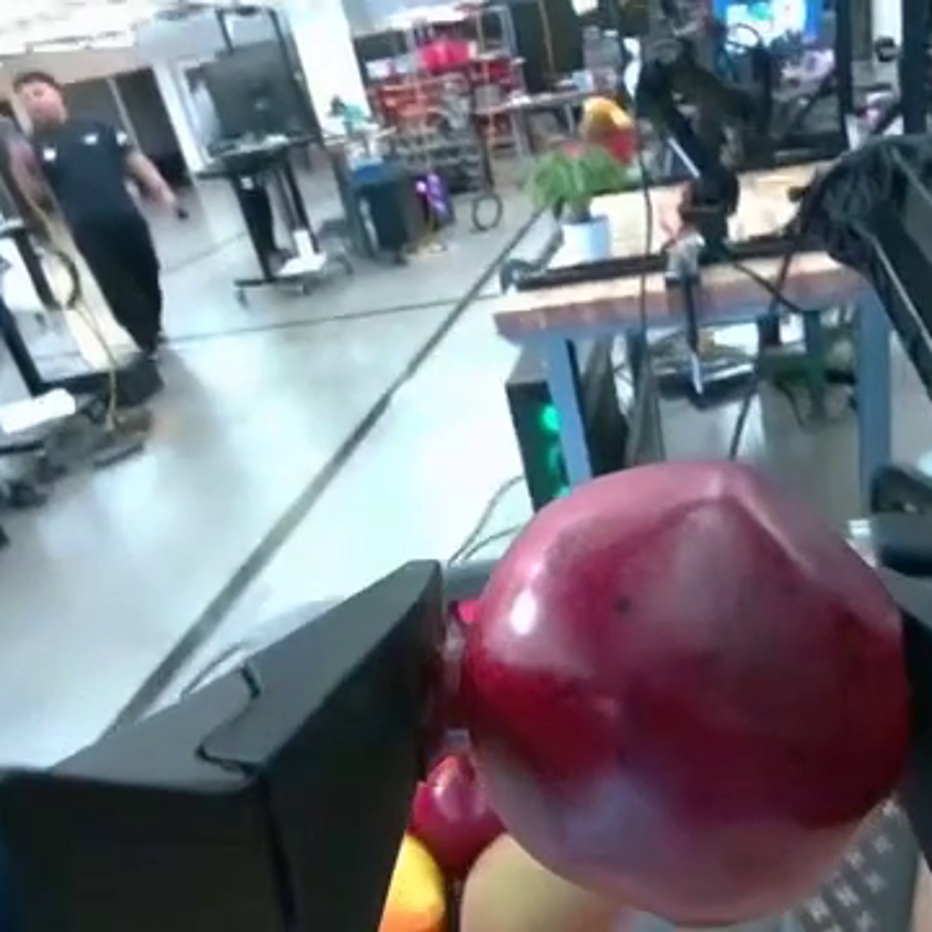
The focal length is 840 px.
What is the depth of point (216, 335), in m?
4.851
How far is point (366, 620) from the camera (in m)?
0.087
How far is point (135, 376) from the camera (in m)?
4.009
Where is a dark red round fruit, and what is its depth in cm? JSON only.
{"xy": [684, 697], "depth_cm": 7.2}
